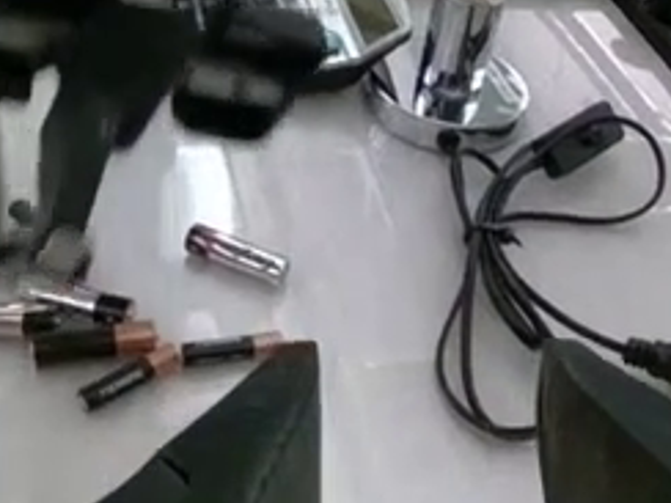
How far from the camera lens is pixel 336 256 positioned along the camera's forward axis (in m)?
0.430

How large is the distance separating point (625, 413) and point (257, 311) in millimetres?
322

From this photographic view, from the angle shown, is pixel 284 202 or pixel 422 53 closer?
pixel 284 202

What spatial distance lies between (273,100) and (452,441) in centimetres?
15.5

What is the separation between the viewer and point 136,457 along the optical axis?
1.107 ft

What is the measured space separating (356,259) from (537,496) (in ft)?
0.463

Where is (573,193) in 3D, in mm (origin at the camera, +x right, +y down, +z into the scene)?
(130, -32, 486)

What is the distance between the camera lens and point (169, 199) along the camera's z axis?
44.6 cm

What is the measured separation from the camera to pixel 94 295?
380 mm

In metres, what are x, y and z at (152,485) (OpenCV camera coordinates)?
(-0.014, 0.018, 0.071)

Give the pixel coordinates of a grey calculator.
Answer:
(309, 6)

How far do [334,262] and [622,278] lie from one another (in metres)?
0.144

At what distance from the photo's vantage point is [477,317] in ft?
1.339

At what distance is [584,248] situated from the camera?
1.497ft

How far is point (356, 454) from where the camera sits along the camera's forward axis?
35.0 cm

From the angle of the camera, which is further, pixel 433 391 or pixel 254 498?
pixel 433 391

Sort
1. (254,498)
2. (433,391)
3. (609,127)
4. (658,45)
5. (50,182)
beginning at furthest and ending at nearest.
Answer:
1. (658,45)
2. (609,127)
3. (433,391)
4. (50,182)
5. (254,498)

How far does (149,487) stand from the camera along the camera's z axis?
7.0 cm
